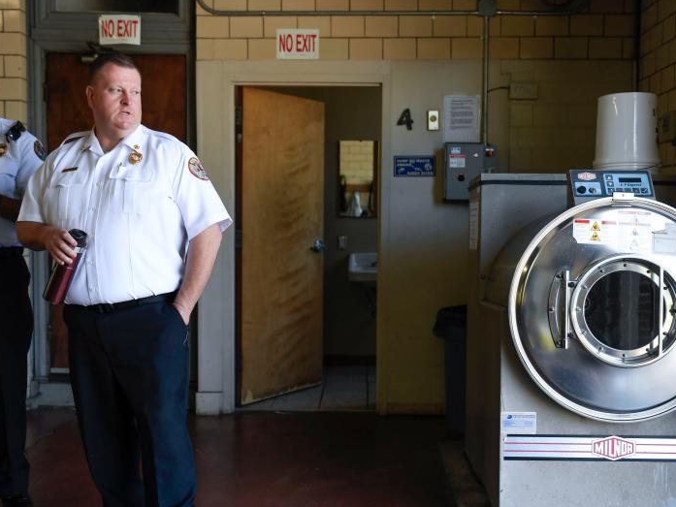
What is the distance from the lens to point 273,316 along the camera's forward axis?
5.65 meters

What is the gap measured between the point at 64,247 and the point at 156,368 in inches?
19.8

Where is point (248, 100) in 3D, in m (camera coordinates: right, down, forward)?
(-0.59, -1.02, 5.31)

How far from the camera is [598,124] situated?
394 centimetres

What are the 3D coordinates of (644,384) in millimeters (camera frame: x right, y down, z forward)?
(1170, 500, 3030)

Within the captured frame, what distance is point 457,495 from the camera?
11.6ft

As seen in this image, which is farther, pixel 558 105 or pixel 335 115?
pixel 335 115

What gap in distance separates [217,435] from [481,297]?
6.43ft

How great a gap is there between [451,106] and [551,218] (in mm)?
2174

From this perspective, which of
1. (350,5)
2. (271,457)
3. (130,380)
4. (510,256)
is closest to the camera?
(130,380)

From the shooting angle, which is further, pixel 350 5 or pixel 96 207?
pixel 350 5

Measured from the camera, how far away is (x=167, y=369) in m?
2.72

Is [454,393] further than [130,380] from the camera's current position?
Yes

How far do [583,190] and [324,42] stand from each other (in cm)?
249

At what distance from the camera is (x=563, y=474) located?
317 cm

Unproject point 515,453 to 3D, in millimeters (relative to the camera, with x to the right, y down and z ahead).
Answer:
(708, 797, 3165)

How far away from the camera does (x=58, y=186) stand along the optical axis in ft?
9.27

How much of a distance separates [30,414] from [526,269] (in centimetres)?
354

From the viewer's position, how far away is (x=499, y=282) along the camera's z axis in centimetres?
333

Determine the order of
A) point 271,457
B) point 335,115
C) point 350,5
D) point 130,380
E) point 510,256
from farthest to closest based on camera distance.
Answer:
point 335,115, point 350,5, point 271,457, point 510,256, point 130,380

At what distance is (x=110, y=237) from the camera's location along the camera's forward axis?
270 centimetres

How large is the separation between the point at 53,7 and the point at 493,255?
3443mm

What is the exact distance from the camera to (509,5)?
5.07 m
